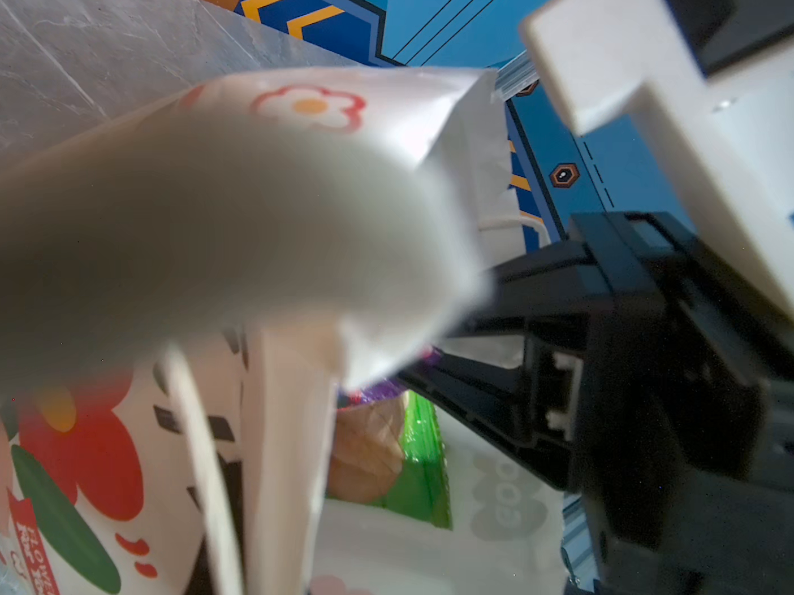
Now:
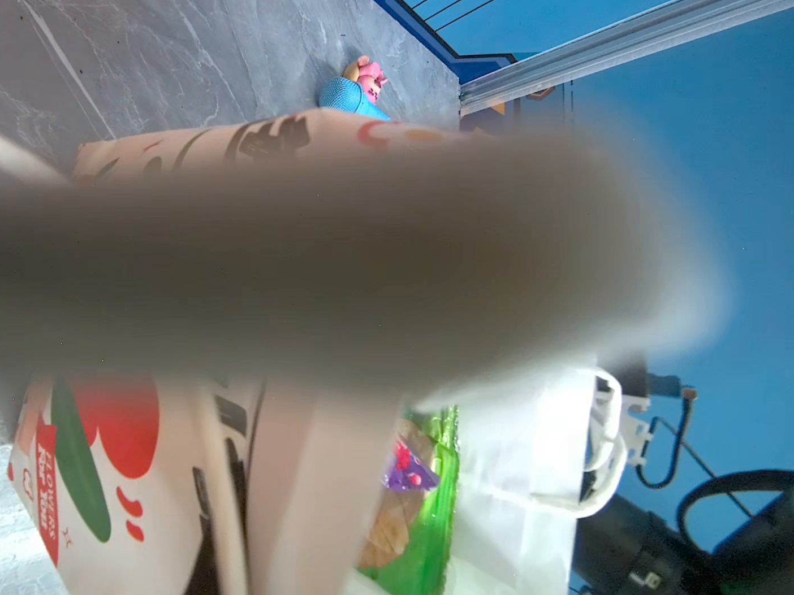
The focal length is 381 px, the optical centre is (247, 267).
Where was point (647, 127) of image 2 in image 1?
hidden
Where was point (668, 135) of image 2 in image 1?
hidden
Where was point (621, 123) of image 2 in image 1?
hidden
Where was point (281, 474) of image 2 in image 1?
moved
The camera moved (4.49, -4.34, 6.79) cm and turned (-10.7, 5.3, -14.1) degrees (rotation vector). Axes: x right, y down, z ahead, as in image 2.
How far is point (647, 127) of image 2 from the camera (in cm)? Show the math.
Same point in image 1: hidden, so can't triangulate
Depth ≈ 58.1 cm
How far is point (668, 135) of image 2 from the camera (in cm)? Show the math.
Same point in image 1: hidden, so can't triangulate
Depth ≈ 56.3 cm
